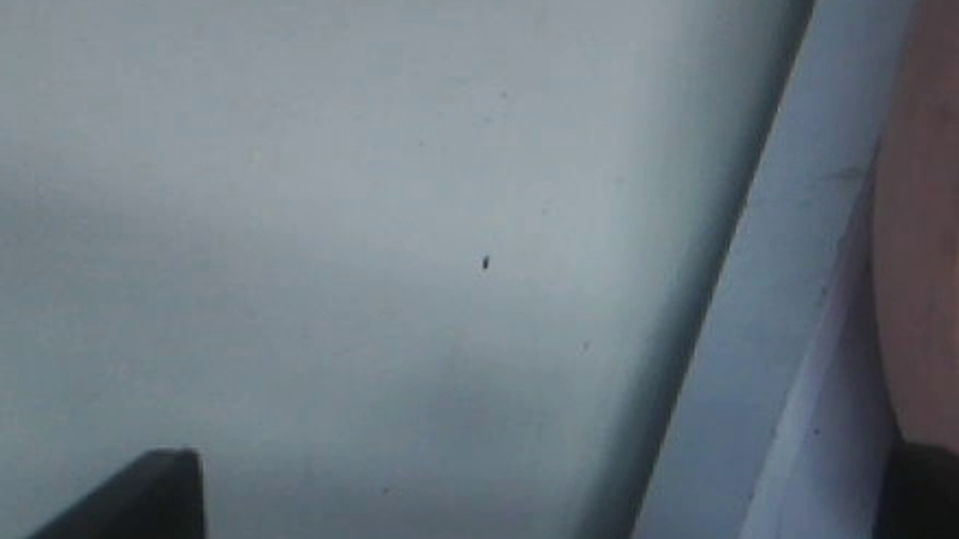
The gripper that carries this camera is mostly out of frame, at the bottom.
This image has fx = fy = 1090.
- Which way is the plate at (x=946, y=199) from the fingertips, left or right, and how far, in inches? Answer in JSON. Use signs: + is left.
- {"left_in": -2.7}
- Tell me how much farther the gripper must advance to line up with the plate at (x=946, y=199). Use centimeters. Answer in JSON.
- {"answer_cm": 6.6}
